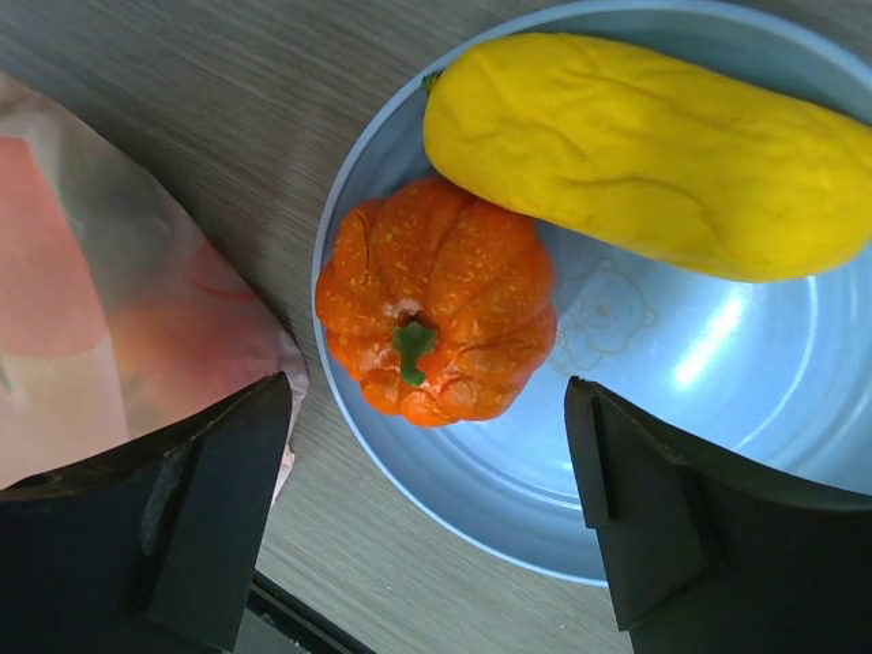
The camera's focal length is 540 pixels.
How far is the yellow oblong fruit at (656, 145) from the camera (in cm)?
12.6
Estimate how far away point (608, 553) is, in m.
0.118
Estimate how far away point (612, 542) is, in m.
0.115
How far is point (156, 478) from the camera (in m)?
0.080
